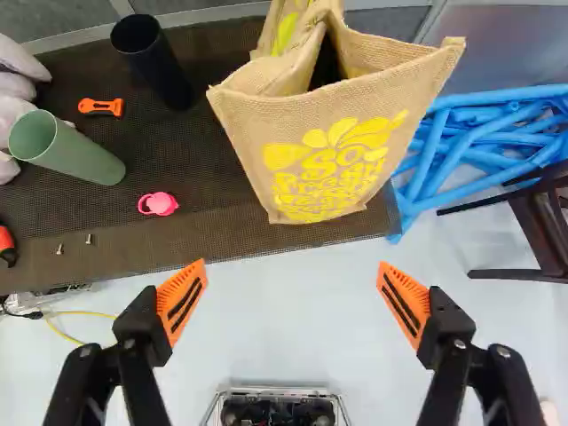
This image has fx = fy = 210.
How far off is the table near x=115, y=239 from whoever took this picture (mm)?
Depth: 460 millimeters.
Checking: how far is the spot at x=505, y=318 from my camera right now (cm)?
Roughly 107.3 centimeters.
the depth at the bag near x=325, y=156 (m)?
Estimated at 0.233 meters.
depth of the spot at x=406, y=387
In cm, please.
The spot at x=406, y=387 sits about 101.0 centimeters away.
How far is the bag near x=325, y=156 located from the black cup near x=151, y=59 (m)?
Straight line: 0.375 meters.
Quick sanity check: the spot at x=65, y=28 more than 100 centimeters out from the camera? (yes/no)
no
